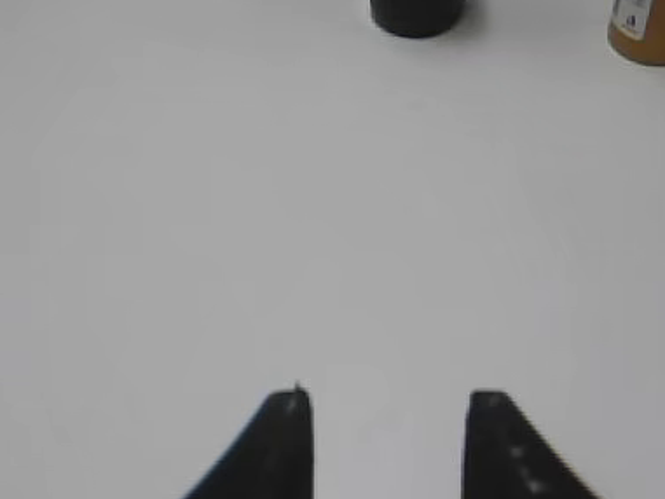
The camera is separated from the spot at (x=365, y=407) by 37.3 centimeters.
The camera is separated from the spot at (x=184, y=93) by 51.5 centimeters.
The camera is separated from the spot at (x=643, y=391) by 36.2 centimeters.
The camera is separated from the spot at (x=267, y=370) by 39.0 centimeters.
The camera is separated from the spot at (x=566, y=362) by 37.5 centimeters.
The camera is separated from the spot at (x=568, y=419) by 35.8 centimeters.
